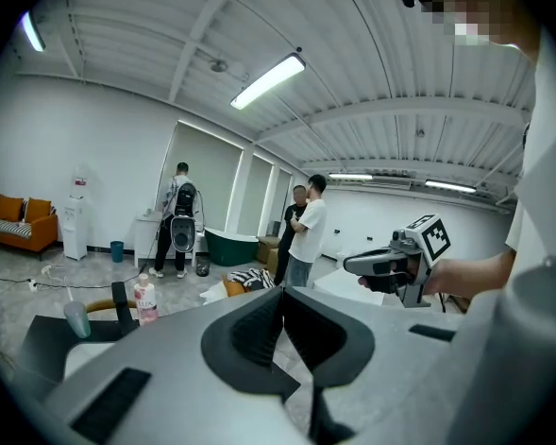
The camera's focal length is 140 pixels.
Judging by eye, the surface at 391,136 is 177 cm from the camera.
The depth of the surface at 206,262 exceeds that of the surface at 357,109 by 78 cm.
In this image, the depth of the surface at 378,121 is roughly 158 cm.
Of the pair the surface at 396,213 and the surface at 154,265, the one farther out is the surface at 396,213.
